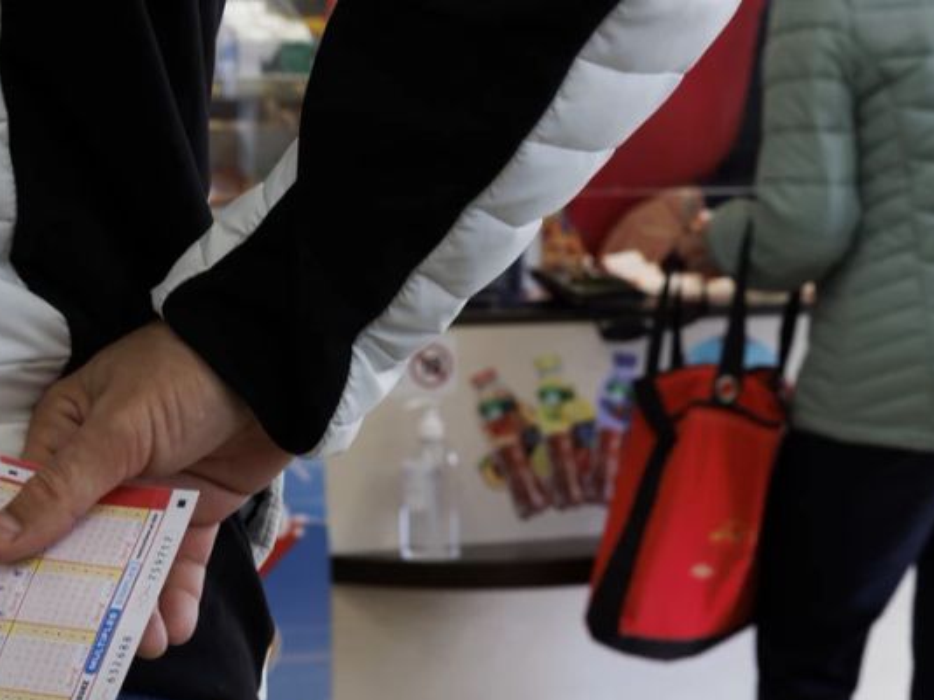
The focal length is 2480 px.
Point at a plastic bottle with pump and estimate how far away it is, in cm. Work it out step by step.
Position in the image: (429, 492)
Opposite edges: (429, 560), (431, 399)
Size in pixels = sqrt((431 - 429)^2 + (560 - 399)^2) = 161 px
True size ≈ 23.8 cm
Depth = focal length * true size / size in pixels = 2480 * 23.8 / 161 = 366.6 cm
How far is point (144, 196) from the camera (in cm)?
194.9
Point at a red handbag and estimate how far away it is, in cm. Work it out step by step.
Position in the image: (691, 490)
Opposite edges: (653, 658), (747, 252)
Size in pixels = sqrt((747 - 653)^2 + (658 - 252)^2) = 417 px
True size ≈ 57.6 cm
Depth = focal length * true size / size in pixels = 2480 * 57.6 / 417 = 342.6 cm
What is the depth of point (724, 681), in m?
3.863
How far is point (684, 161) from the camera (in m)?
4.208
